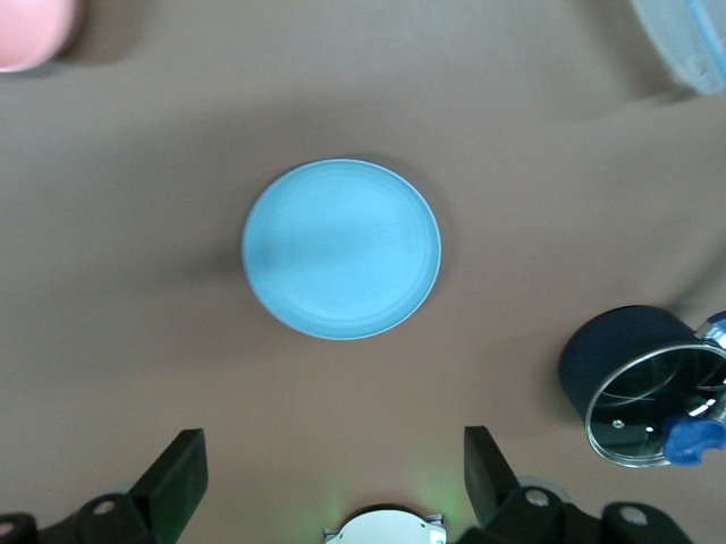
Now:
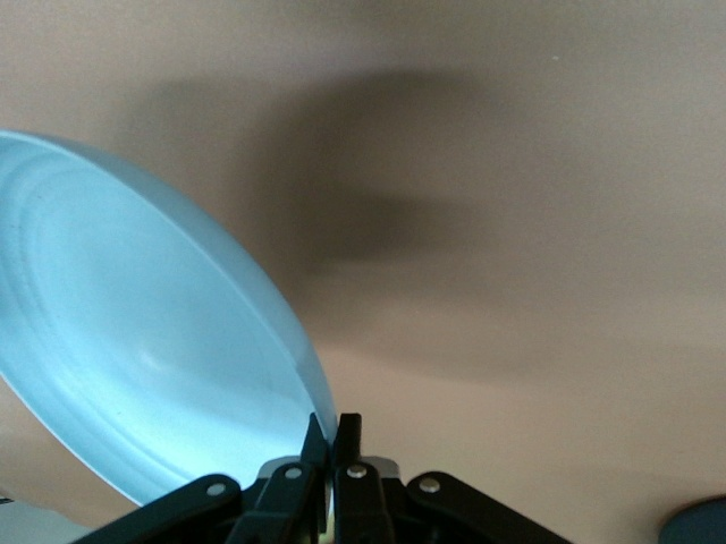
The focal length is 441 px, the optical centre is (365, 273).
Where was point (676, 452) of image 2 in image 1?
[548, 306]
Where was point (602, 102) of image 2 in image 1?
[442, 107]
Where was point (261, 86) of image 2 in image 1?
[271, 129]
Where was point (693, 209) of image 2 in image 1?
[498, 150]
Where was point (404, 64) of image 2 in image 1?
[347, 105]
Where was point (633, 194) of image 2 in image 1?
[470, 148]
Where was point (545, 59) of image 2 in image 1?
[412, 92]
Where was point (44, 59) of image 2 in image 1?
[131, 138]
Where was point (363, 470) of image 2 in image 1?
on the gripper
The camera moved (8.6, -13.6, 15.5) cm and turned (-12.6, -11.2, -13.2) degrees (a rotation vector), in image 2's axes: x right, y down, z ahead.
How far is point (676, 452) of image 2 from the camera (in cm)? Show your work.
Match in image 1: (548, 306)
Lens distortion: small
Without the rotation = (548, 306) rotated by (12.6, 11.2, 13.2) degrees = (656, 264)
Parallax in y = 264 − 452 = -188 px
Pixels from centre = 264 − 273 = -9 px
Depth = (focal length × move down − pixels from centre × move ahead) ÷ parallax = (441 × (-13.6) − (-9) × 15.5) ÷ (-188) = (-5997.6 − (-139.5)) ÷ (-188) = -5858.1 ÷ (-188) = 31.2 cm
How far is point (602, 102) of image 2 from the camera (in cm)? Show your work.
Match in image 1: (442, 107)
Lens distortion: small
Without the rotation = (442, 107) rotated by (12.6, 11.2, 13.2) degrees = (606, 6)
Parallax in y = 6 − 102 = -96 px
Pixels from centre = 6 − 273 = -267 px
Depth = (focal length × move down − pixels from centre × move ahead) ÷ parallax = (441 × (-13.6) − (-267) × 15.5) ÷ (-96) = (-5997.6 − (-4138.5)) ÷ (-96) = -1859.1 ÷ (-96) = 19.4 cm
